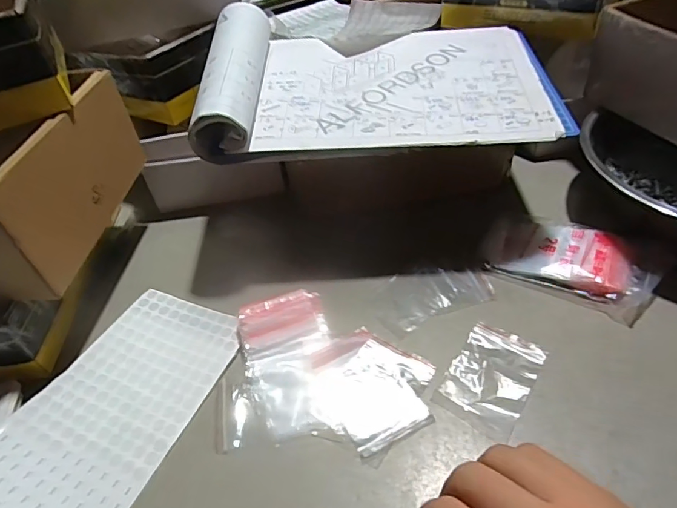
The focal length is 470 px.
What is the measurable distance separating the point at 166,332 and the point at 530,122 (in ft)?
1.225

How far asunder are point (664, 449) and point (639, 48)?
0.366m

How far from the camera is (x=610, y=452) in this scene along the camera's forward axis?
1.046 ft

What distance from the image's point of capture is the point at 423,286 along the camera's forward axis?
0.442 m

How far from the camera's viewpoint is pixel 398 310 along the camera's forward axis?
0.424 m

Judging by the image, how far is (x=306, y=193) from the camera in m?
0.572

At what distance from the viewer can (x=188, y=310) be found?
445mm

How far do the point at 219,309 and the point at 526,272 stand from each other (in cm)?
28.9

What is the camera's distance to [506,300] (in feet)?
1.385

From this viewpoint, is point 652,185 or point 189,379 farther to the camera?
point 652,185

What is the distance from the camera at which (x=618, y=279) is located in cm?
40.8

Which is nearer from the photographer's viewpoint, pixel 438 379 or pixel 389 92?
pixel 438 379

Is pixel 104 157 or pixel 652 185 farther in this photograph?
pixel 652 185

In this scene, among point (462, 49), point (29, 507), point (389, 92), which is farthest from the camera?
point (462, 49)

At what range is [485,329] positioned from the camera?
0.402 m

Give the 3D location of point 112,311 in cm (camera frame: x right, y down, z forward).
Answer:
(-22.6, 5.8, 46.3)

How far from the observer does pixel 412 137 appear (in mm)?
404

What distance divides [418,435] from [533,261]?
0.666 feet

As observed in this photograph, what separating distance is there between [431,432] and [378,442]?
0.040m

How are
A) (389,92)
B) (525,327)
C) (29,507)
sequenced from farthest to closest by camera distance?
1. (389,92)
2. (525,327)
3. (29,507)

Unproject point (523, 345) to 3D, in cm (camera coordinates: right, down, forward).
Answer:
(15.1, 7.5, 38.7)

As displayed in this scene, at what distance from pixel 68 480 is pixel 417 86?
1.462ft

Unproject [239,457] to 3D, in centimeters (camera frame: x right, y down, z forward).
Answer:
(-7.2, 14.7, 33.7)
